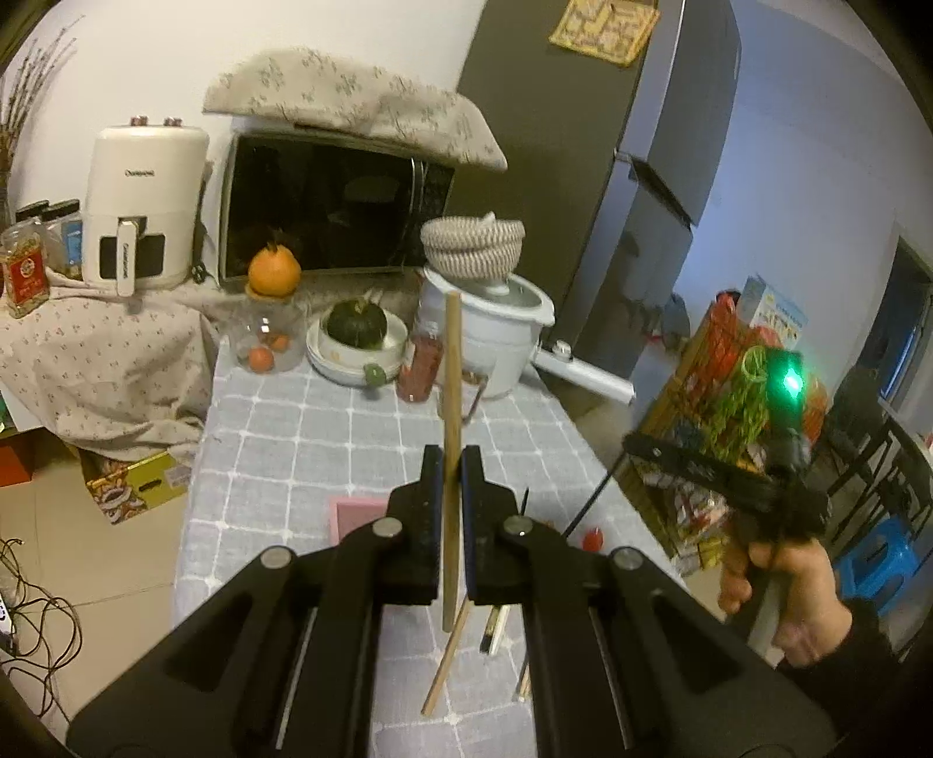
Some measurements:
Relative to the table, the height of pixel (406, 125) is 411 millimetres.
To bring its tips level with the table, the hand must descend 254 millimetres.
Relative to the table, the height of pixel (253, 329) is 68 millimetres.
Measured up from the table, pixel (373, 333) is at 81 millimetres.
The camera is 349 millimetres above the table.
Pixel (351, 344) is 66 millimetres above the table.
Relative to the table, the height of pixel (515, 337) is 135 millimetres.
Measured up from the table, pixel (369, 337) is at 77 millimetres.
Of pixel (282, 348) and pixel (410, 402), pixel (410, 402) is lower.
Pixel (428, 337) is 116 millimetres above the table.
